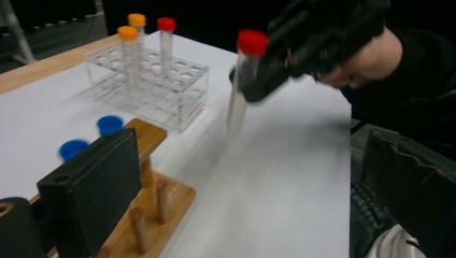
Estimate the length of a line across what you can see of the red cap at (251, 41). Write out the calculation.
Real size ≈ 2.0 cm
Edge pixels: (238, 39), (266, 45)
Apparent size = √((266 - 238)² + (45 - 39)²) = 29 px
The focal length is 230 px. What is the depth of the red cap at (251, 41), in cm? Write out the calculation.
Distance from the camera = focal length · real size / apparent size = 230 · 2.0 / 29 = 15.9 cm
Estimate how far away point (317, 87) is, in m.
0.50
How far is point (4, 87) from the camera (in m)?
0.39
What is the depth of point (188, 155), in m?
0.30
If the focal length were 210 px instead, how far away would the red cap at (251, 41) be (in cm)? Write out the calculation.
Distance from the camera = focal length · real size / apparent size = 210 · 2.0 / 29 = 14.5 cm
